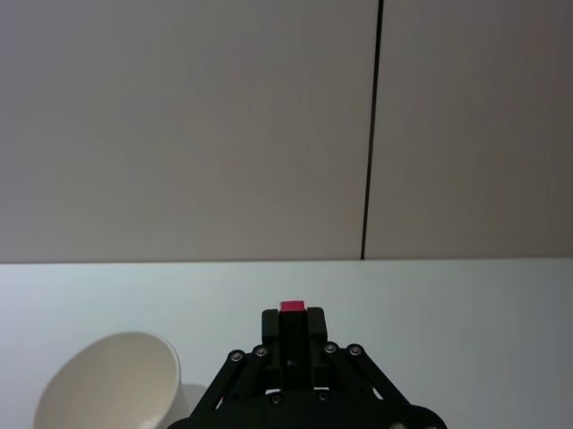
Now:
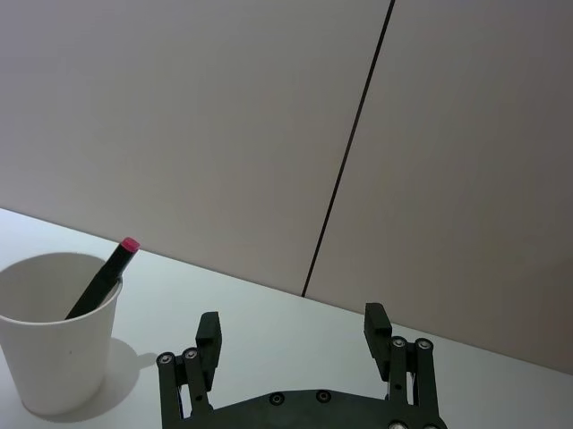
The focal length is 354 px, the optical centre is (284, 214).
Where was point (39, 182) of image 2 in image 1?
[28, 216]
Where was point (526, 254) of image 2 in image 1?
out of view
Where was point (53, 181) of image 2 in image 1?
[41, 210]
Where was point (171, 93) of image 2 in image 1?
[118, 66]
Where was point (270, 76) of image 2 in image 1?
out of view
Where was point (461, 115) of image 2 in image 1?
out of view
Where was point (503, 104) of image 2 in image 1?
out of view
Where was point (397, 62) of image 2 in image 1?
out of view
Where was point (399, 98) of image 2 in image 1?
out of view
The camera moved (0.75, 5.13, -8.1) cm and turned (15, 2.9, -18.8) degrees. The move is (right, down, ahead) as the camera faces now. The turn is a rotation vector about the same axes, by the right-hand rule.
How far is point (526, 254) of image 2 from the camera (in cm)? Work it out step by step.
Same point in image 1: out of view, so can't triangulate
Depth ≈ 39.0 cm
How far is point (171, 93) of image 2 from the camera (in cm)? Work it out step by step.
Same point in image 1: (118, 66)
Lens distortion: small
Without the rotation = (118, 66) rotated by (-15, -2.9, 18.8) degrees = (150, 119)
Shift in y = 119 - 93 = 26 px
Pixels from centre = 119 - 214 = -95 px
Depth = (focal length × move down - pixels from centre × move ahead) / shift = (354 × 5.13 - (-95) × (-8.1)) / 26 = (1816.02 - 769.5) / 26 = 1046.52 / 26 = 40.3 cm
